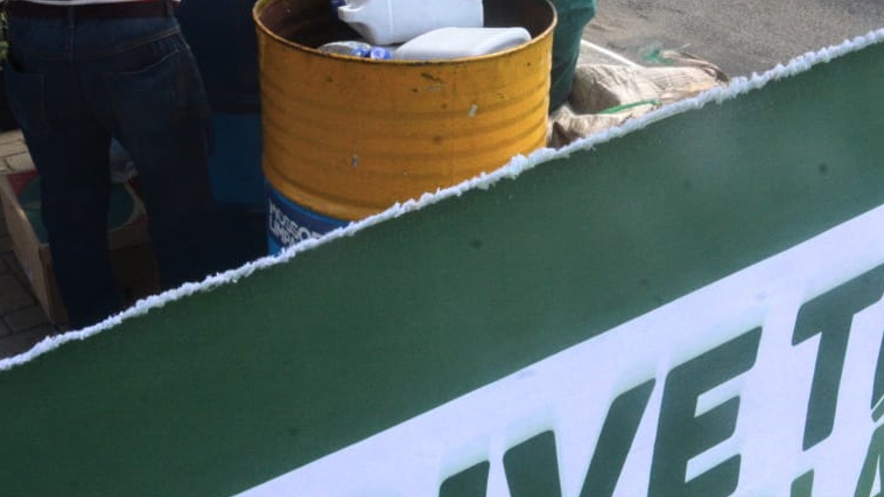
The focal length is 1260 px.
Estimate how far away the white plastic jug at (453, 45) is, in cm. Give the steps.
Edge pixels: (403, 43), (526, 43)
Actual size: about 27.5 cm
Size in the image = 526 - 403 = 123 px
Distance = focal length * actual size / size in the image = 1260 * 27.5 / 123 = 281.7 cm
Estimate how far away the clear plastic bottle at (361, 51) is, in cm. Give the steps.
Edge pixels: (319, 46), (394, 56)
Actual size: about 16.6 cm
Size in the image = sqrt((394 - 319)^2 + (56 - 46)^2) = 76 px
Distance = focal length * actual size / size in the image = 1260 * 16.6 / 76 = 275.2 cm
